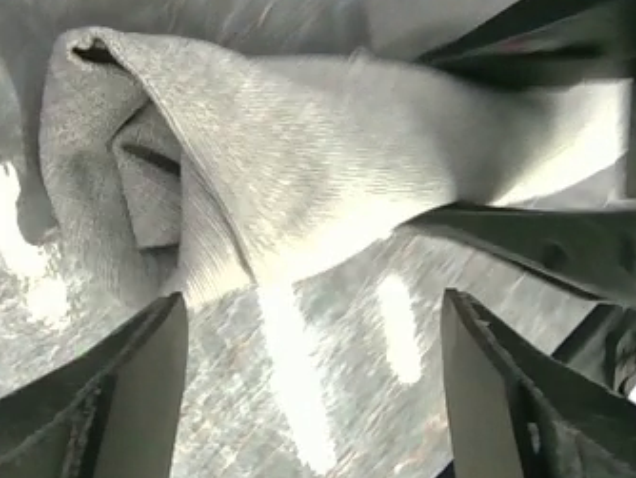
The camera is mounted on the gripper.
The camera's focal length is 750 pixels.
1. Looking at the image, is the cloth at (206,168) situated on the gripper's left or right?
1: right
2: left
2
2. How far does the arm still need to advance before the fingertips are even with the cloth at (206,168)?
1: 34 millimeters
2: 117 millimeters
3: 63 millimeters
1
